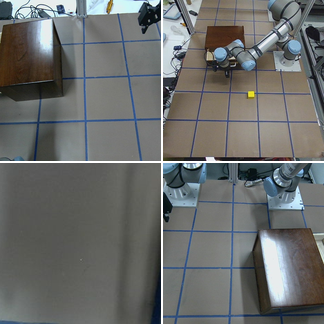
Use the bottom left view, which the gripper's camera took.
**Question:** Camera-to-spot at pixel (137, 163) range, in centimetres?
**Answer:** 26.0

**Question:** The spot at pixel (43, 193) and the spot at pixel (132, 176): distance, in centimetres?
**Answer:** 7.2

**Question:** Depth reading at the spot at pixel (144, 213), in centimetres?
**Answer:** 26.8

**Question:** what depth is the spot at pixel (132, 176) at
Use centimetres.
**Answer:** 26.1

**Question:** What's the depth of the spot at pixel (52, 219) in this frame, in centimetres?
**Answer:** 25.1

